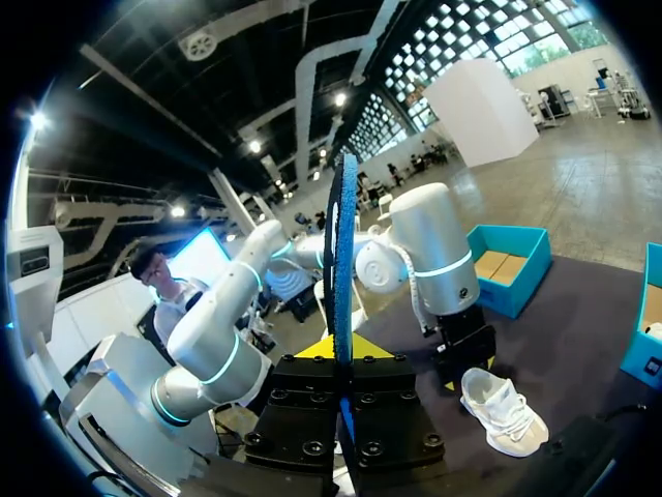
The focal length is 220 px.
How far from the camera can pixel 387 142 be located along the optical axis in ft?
23.30

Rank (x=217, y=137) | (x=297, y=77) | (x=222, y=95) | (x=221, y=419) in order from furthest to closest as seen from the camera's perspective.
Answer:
(x=217, y=137) > (x=297, y=77) > (x=222, y=95) > (x=221, y=419)

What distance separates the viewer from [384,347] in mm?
798

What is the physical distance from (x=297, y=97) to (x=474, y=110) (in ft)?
15.40

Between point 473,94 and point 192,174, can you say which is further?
point 192,174

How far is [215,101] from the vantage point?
3.42 m

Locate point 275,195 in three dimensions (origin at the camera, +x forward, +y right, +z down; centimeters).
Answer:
(716.8, -244.9, -207.9)

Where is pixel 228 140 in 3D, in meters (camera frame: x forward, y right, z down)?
(4.859, -3.299, -3.205)

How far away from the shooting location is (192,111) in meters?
3.17

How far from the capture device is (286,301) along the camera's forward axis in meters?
3.39

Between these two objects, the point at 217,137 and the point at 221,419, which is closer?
the point at 221,419

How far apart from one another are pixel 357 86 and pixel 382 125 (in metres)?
1.76

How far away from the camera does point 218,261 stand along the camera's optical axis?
1768mm

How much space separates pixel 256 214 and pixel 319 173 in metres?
2.64

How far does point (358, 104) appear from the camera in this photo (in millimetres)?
6747

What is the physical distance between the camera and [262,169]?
6.89 meters

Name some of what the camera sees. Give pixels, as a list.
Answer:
- insole [339,250]
- shoe [503,411]

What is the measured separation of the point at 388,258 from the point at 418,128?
25.295 ft
